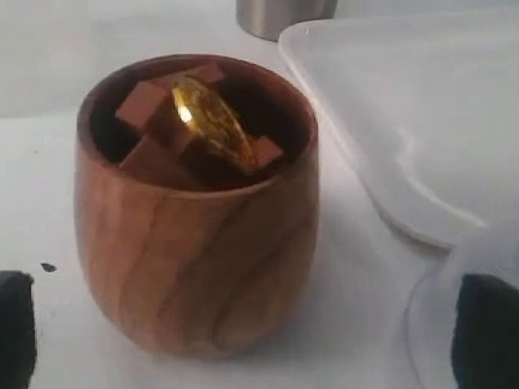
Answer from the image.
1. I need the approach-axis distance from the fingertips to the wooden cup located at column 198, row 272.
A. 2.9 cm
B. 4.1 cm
A
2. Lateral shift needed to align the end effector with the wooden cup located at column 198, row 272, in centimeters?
1.1 cm left
